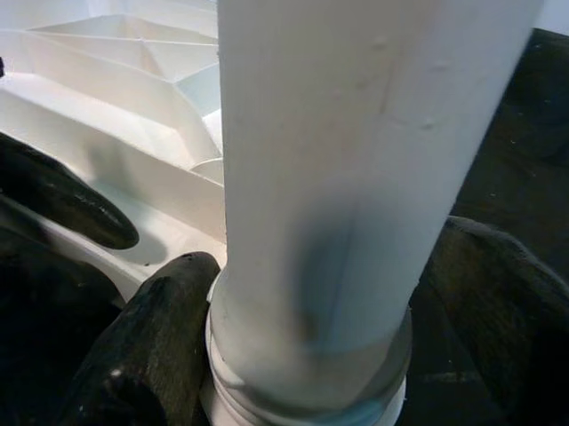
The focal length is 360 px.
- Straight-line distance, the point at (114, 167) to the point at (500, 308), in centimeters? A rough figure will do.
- approx. 16 centimeters
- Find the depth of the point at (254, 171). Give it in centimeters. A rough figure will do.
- approx. 5 centimeters
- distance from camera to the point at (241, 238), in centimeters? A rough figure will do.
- approx. 6 centimeters
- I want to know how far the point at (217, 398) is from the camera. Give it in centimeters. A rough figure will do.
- approx. 7 centimeters
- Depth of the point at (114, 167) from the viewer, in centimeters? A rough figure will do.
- approx. 17 centimeters
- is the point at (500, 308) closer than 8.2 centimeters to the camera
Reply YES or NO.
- YES
